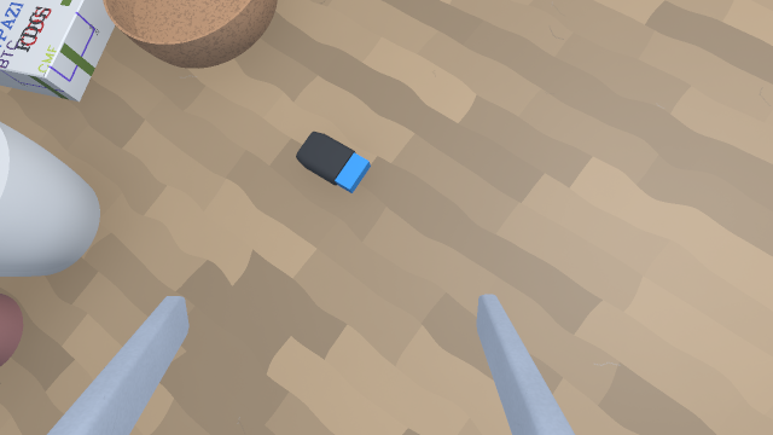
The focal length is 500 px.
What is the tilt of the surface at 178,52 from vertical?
4°
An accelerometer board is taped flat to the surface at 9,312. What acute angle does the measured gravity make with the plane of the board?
0°
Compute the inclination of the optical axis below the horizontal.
72°
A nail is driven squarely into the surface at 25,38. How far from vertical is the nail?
0°
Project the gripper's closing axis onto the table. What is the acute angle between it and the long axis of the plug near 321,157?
34°
